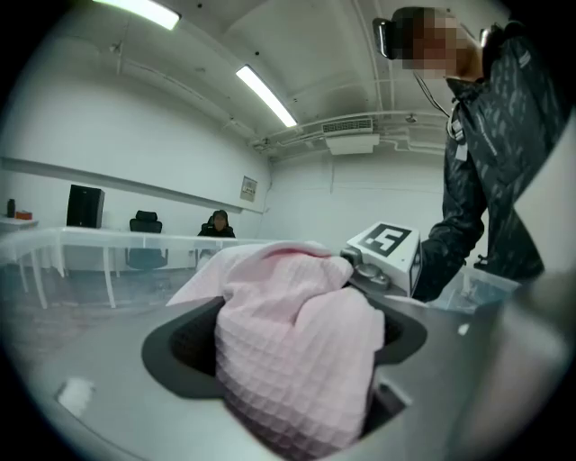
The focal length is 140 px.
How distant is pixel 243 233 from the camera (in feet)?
10.674

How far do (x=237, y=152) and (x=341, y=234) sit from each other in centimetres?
286.8

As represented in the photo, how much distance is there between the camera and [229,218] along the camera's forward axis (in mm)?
2919

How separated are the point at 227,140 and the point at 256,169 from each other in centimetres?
101.9

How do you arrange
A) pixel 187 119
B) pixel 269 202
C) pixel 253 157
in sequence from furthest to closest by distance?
pixel 269 202 > pixel 253 157 > pixel 187 119

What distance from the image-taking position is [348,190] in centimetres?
261.6

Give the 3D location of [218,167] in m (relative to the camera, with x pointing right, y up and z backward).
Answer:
(-1.463, 1.272, -2.413)

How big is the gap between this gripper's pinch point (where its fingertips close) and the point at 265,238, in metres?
3.487

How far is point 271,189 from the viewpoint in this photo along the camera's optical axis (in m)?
3.598

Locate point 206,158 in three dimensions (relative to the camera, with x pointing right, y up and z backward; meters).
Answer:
(-1.603, 1.354, -2.176)

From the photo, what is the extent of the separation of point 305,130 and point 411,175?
91.47 inches

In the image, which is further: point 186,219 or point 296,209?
point 296,209

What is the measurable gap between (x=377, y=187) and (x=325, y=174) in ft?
3.779

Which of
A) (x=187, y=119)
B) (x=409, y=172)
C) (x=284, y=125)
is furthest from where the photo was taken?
(x=284, y=125)

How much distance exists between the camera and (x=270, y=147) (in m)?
2.918

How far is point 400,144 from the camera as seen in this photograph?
188.0cm

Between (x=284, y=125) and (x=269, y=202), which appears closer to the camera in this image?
(x=284, y=125)

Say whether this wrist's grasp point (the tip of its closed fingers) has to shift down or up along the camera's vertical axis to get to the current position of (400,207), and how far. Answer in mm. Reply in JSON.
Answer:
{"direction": "up", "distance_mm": 469}

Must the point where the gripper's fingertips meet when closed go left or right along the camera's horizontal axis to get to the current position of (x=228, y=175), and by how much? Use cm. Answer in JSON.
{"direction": "left", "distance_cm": 134.3}

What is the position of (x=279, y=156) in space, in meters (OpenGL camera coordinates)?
(-0.310, 2.006, -3.424)

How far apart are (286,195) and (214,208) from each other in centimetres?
170.0

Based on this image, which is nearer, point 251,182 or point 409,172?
point 409,172

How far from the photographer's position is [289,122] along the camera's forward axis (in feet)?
6.066

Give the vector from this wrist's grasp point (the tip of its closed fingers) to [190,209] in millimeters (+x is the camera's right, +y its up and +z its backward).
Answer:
(-1868, 436, -2064)

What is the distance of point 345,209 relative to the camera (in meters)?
2.622

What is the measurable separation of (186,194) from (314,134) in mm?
2756

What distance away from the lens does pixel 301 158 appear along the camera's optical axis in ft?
10.546
